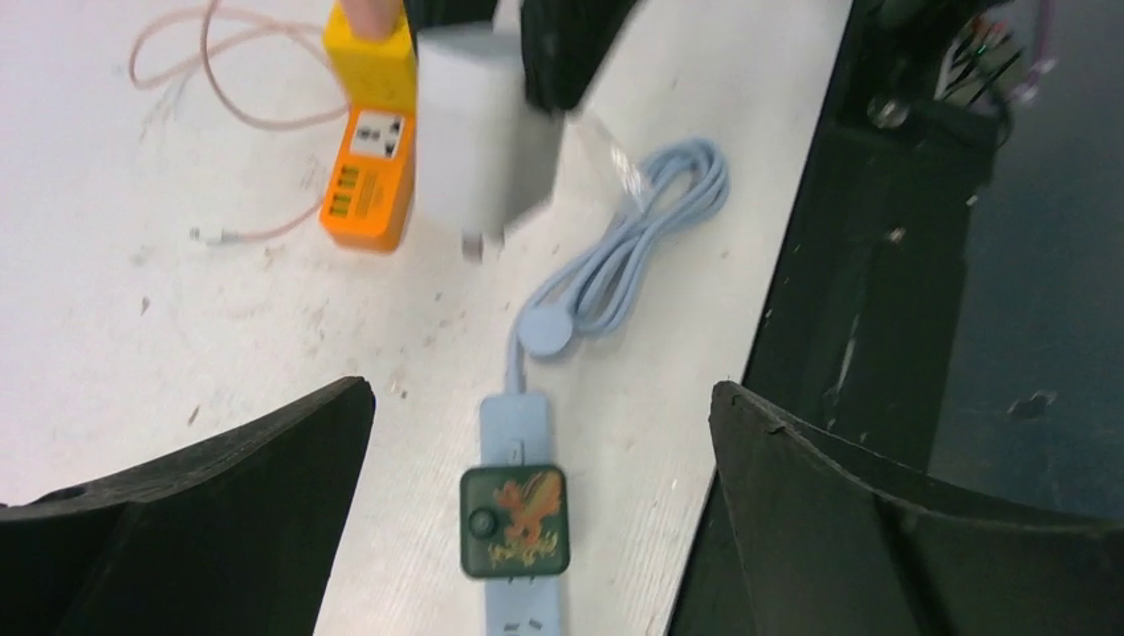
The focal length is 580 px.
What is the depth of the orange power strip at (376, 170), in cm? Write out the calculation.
Physical span ≈ 10.2 cm
Endpoints: (354, 246), (393, 113)
Span in the image = sqrt((393 - 354)^2 + (246 - 113)^2) = 139 px
Depth = focal length * physical span / span in the image = 580 * 10.2 / 139 = 42.6 cm
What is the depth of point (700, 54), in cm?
47.0
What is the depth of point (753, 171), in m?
0.44
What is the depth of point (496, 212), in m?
0.13
